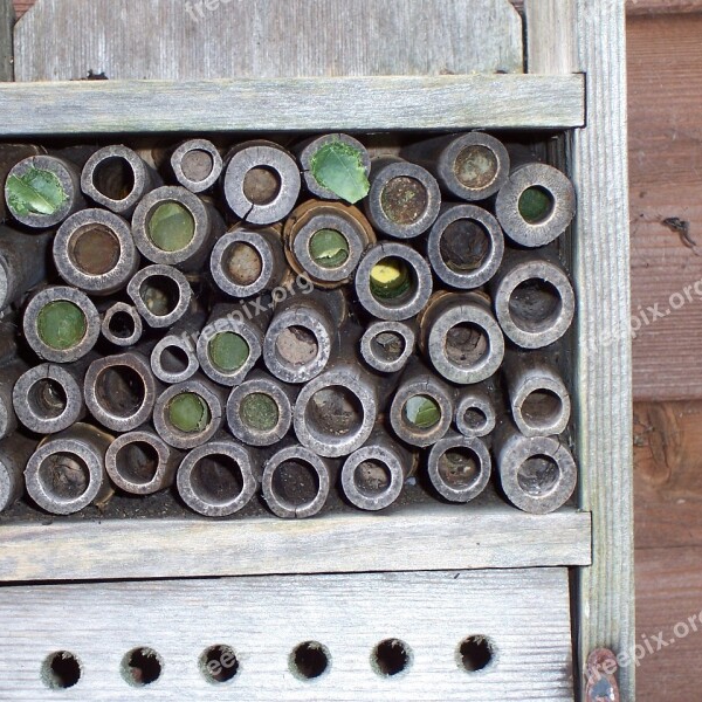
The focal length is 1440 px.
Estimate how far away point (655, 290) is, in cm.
31.6
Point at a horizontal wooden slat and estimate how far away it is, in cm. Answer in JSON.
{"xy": [265, 103], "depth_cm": 25.5}
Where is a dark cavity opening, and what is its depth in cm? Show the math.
Pixel: (535, 304)
Edges: (518, 327), (551, 284)
Apparent size = √((551 - 518)² + (327 - 284)²) = 54 px
True size ≈ 1.0 cm
Distance from the camera = focal length · true size / apparent size = 1440 · 1.0 / 54 = 26.7 cm
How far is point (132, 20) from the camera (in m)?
0.295
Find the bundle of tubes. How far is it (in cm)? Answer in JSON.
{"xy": [257, 324], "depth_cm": 26.5}
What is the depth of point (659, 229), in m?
0.316
